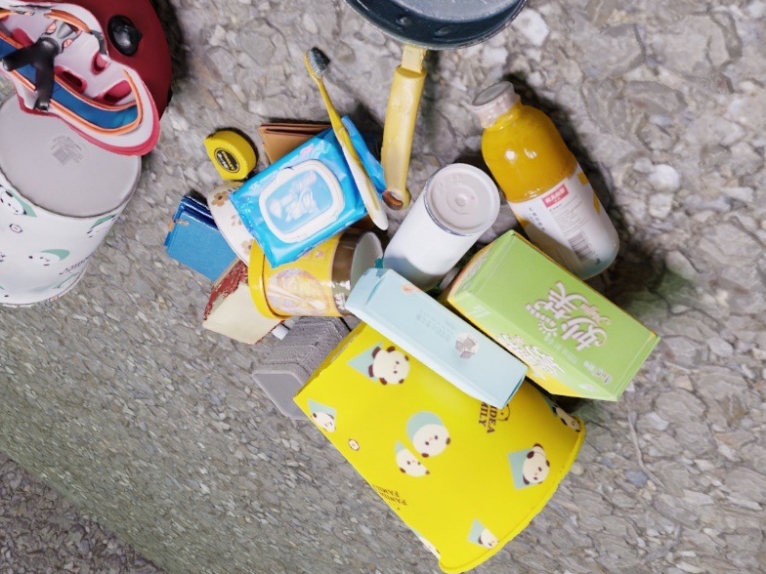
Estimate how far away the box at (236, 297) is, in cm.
115.5
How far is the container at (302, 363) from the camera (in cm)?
117.1
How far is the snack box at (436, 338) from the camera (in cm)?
86.9
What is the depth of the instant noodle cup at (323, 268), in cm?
97.1
